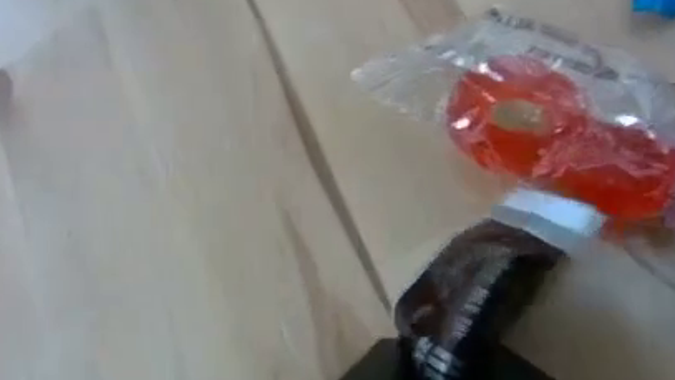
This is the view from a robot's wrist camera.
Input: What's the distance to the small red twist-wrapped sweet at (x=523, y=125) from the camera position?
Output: The small red twist-wrapped sweet at (x=523, y=125) sits about 100 mm away.
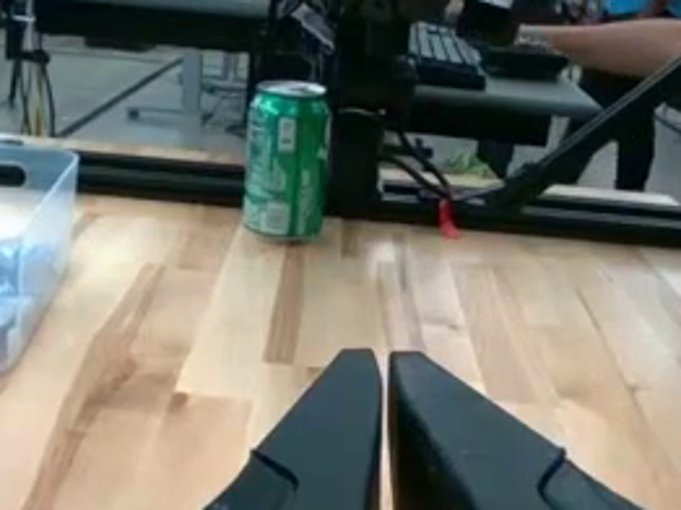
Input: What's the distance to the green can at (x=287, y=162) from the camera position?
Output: The green can at (x=287, y=162) sits about 645 mm away.
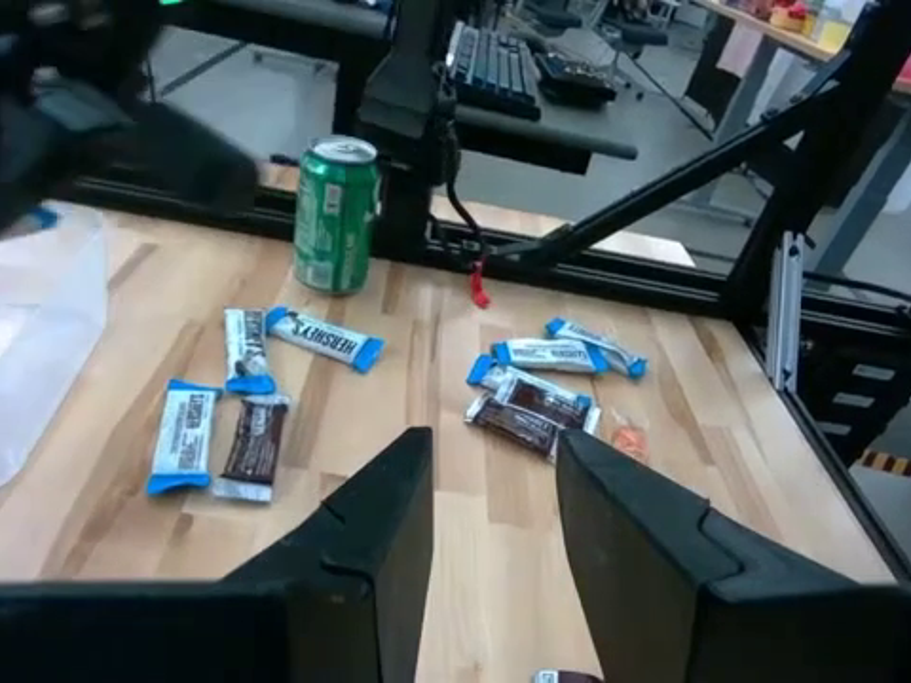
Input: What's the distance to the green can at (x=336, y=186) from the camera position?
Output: The green can at (x=336, y=186) sits about 470 mm away.
